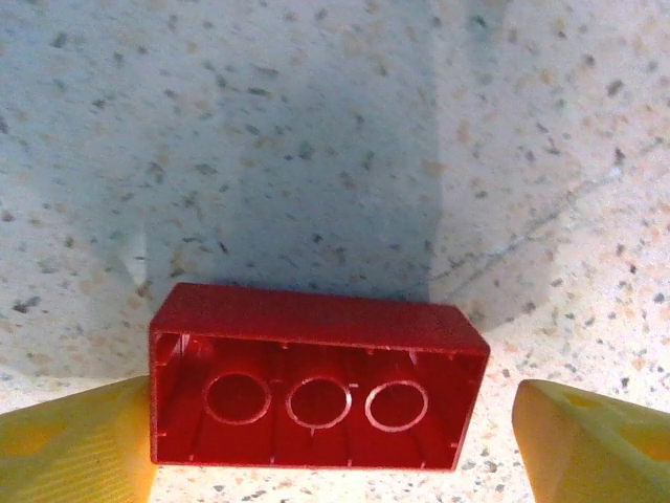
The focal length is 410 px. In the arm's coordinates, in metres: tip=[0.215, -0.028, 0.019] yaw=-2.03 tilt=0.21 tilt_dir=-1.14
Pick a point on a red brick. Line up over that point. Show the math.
Red brick: at (315, 378)
Where the gripper would land: (340, 400)
Error right in the picture ≈ -0.006 m
Error up in the picture ≈ 0.013 m
Picture right, in the arm's axes = (cos(yaw), sin(yaw)) = (cos(-2.03), sin(-2.03)) = (-0.443, -0.896)
Picture up, in the arm's axes = (-sin(yaw), cos(yaw)) = (0.896, -0.443)
Move = error right × picture right + error up × picture up = -0.006 × (-0.443, -0.896) + 0.013 × (0.896, -0.443) = (0.014, 0.000) m
New position = tip + move = (0.215, -0.028) + (0.014, 0.000) = (0.229, -0.028) m
Distance to move = √(0.014² + 0.000²) = 0.014 m
Already lined up (within 0.02 m)? 0.014 < 0.02, so yes
